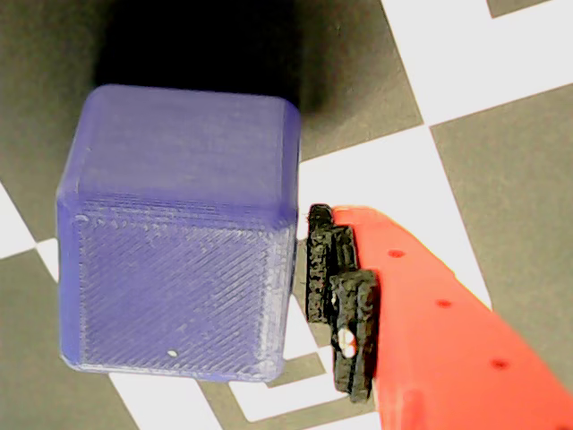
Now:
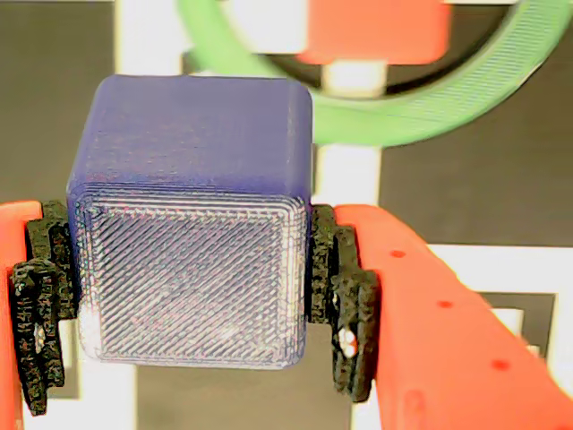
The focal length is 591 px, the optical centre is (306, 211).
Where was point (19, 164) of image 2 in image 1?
out of view
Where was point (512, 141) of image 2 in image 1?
out of view
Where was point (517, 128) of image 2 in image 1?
out of view
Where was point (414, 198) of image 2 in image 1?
out of view
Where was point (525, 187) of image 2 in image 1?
out of view
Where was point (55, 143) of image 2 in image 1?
out of view
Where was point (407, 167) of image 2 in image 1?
out of view
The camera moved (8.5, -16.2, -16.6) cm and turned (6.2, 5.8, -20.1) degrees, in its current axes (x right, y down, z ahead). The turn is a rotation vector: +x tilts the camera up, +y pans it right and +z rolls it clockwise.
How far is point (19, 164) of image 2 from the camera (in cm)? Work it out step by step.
Same point in image 1: out of view, so can't triangulate
Depth ~ 18.7 cm
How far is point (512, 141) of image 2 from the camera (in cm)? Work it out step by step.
Same point in image 1: out of view, so can't triangulate
Depth ~ 18.2 cm
